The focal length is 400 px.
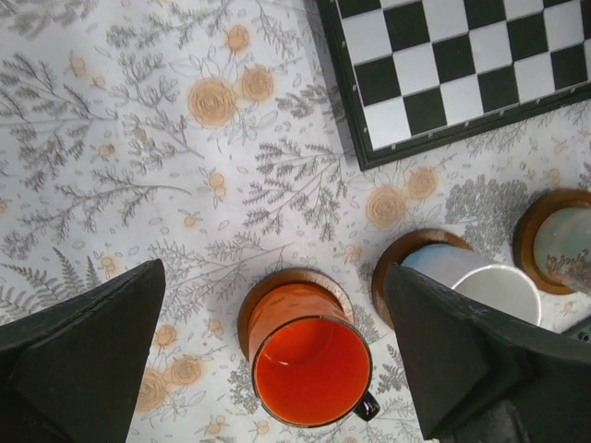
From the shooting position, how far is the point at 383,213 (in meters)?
0.374

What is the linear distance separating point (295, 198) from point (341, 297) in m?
0.100

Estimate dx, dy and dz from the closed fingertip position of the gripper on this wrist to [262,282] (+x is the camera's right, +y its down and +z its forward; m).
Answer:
(-0.022, 0.035, 0.207)

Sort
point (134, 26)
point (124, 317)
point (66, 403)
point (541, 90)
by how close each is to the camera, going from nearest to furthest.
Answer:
point (66, 403), point (124, 317), point (134, 26), point (541, 90)

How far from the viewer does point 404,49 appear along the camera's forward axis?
333 mm

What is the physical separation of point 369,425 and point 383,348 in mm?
85

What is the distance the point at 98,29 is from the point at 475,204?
14.38 inches

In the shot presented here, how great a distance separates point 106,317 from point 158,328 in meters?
0.273

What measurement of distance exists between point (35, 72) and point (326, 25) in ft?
0.763

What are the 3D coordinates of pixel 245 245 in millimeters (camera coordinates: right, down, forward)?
(-45, 21, 353)

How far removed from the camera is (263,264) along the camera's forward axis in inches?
14.15

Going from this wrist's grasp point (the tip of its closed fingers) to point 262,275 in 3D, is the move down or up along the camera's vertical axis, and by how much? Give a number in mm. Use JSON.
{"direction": "down", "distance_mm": 29}

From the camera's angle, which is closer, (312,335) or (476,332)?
(476,332)

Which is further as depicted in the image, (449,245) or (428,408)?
(449,245)

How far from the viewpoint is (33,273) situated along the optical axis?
1.059ft

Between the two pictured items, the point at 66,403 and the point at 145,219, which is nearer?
the point at 66,403

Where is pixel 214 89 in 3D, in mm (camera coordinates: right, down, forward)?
(-68, -109, 328)

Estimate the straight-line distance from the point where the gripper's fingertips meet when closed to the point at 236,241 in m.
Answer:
0.208

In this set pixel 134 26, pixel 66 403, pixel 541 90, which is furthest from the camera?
pixel 541 90

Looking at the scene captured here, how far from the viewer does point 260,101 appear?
337mm

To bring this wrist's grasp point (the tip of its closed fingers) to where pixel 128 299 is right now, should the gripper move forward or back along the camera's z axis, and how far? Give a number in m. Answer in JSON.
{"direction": "back", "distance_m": 0.037}

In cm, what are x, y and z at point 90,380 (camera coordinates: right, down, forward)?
(-4.8, 3.7, 8.9)

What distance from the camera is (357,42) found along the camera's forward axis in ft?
1.066

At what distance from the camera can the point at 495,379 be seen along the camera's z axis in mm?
78

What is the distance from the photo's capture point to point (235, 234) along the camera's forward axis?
35.0 centimetres

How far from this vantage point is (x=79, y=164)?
0.317 meters

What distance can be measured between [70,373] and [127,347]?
0.031 m
